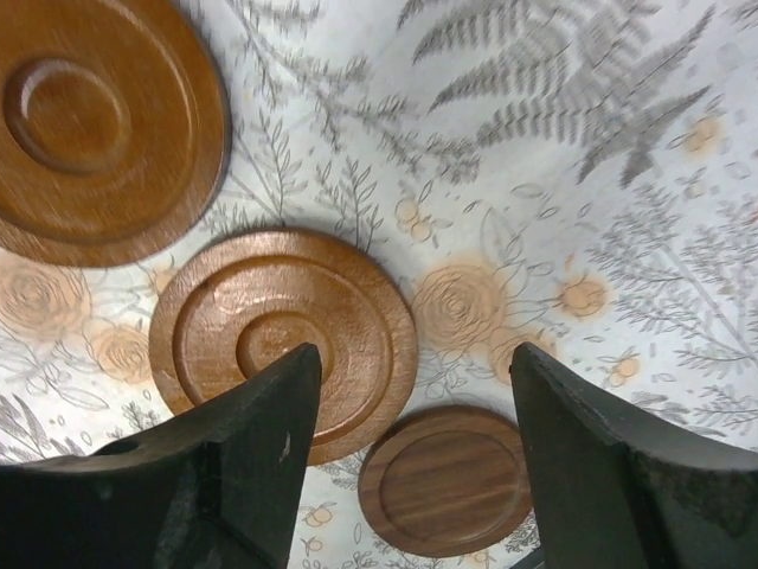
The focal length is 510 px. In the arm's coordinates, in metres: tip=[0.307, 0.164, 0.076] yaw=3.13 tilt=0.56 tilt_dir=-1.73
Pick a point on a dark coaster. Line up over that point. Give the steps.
Dark coaster: at (447, 481)
Spot straight below the gripper: (403, 283)
Offset right in the image ≈ 0.019 m
Offset up in the image ≈ -0.102 m
Image right, in the arm's axes = (cos(yaw), sin(yaw)) = (cos(3.13), sin(3.13)) = (-1.000, 0.012)
Image up, in the arm's axes = (-sin(yaw), cos(yaw)) = (-0.012, -1.000)
Move = offset right · image right + offset up · image up = 0.019 · (-1.000, 0.012) + (-0.102) · (-0.012, -1.000) = (-0.018, 0.102) m
New position = tip + move = (0.307, 0.164) + (-0.018, 0.102) = (0.289, 0.266) m
Length of the move = √((-0.018)² + 0.102²) = 0.104 m
Lined up already (within 0.02 m)? 0.104 ≥ 0.02, so no
